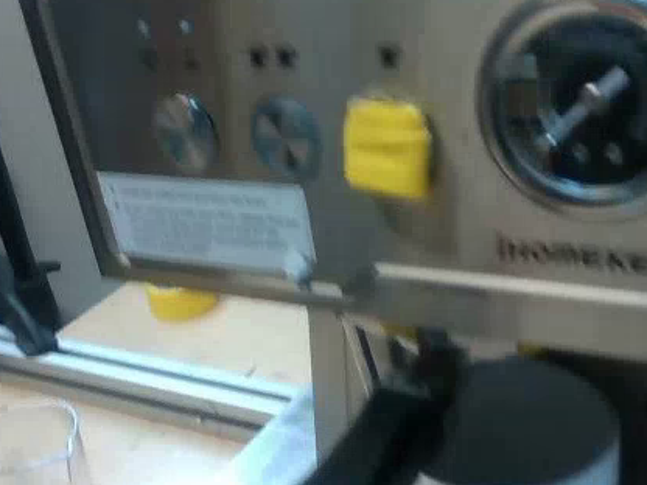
Operator: To line the gauge up vertically with the button seen at (388, 134) in the picture, must the gauge slide to the right?
Robot: no
Operator: Suppose the picture is mirrored left-to-right. Is the gauge then to the left or right of the button seen at (388, 134)?
Robot: left
